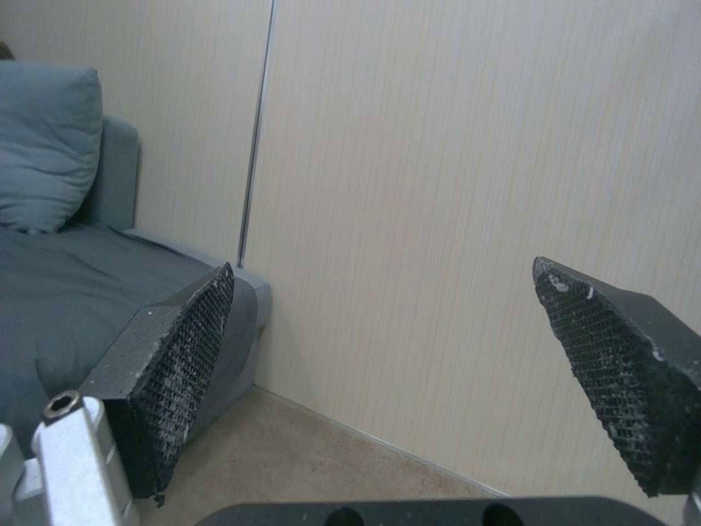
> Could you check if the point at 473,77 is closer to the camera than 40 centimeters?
no
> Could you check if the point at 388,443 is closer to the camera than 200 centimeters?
yes
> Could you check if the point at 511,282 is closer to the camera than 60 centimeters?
no
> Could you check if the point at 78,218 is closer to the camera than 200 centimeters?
yes
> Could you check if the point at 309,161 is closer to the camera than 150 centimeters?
yes
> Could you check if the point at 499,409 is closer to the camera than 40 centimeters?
no
